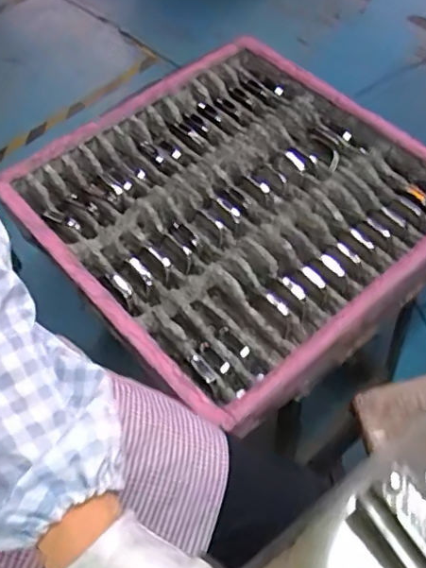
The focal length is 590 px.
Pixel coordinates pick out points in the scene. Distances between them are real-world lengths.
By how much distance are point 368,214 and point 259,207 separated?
169mm

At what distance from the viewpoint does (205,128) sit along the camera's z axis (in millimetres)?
1029

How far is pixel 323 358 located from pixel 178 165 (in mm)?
402

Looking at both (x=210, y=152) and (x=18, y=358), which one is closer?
(x=18, y=358)

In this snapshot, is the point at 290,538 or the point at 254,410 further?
the point at 254,410

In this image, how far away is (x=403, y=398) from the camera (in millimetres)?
867

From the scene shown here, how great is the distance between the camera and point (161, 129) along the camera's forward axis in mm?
1022

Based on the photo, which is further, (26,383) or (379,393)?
(379,393)

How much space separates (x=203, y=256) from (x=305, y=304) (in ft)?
0.55

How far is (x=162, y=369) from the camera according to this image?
727mm

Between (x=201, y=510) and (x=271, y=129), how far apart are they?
66.7 cm

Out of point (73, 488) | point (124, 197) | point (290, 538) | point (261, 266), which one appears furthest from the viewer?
point (124, 197)

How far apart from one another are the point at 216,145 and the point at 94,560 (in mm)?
783

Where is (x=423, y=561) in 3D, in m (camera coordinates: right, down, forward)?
(0.125, 0.164, 0.347)

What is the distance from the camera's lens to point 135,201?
919 mm

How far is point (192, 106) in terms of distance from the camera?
1.06 meters

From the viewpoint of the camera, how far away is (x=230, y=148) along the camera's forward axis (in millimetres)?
986

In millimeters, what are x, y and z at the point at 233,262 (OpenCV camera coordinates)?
(30, -31, 837)

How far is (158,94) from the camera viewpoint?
3.393 feet

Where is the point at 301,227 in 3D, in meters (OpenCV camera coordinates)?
(0.134, -0.086, 0.886)

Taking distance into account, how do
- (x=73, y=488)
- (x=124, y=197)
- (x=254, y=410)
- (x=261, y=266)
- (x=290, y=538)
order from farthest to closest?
(x=124, y=197)
(x=261, y=266)
(x=254, y=410)
(x=290, y=538)
(x=73, y=488)

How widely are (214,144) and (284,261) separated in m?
0.28

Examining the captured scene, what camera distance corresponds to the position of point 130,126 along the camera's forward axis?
3.322ft
